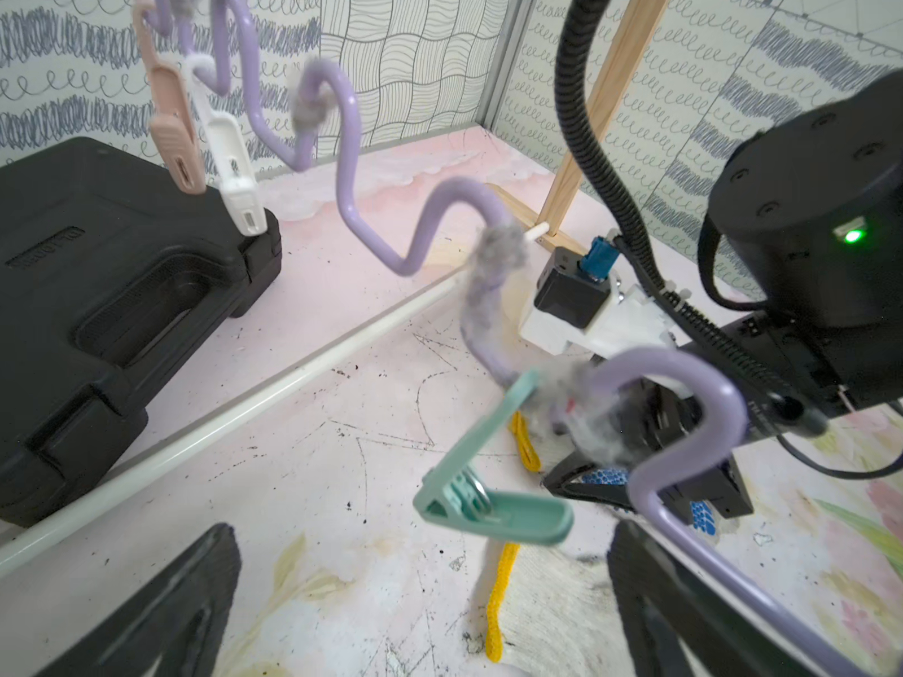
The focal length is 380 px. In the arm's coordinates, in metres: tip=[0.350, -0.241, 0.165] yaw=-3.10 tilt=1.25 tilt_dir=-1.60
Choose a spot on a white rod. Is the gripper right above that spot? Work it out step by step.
White rod: at (180, 447)
Going straight down, the gripper lands at: (368, 640)
Error right in the image ≈ -0.119 m
Error up in the image ≈ 0.078 m
Image right, in the arm's axes = (cos(yaw), sin(yaw)) = (cos(-3.10), sin(-3.10)) = (-0.999, -0.042)
Image up, in the arm's axes = (-sin(yaw), cos(yaw)) = (0.042, -0.999)
Move = error right × image right + error up × image up = -0.119 × (-0.999, -0.042) + 0.078 × (0.042, -0.999) = (0.122, -0.073) m
New position = tip + move = (0.350, -0.241) + (0.122, -0.073) = (0.472, -0.314) m
Length of the move = √(0.122² + (-0.073)²) = 0.142 m
Lined up (within 0.02 m)? 0.142 ≥ 0.02, so no
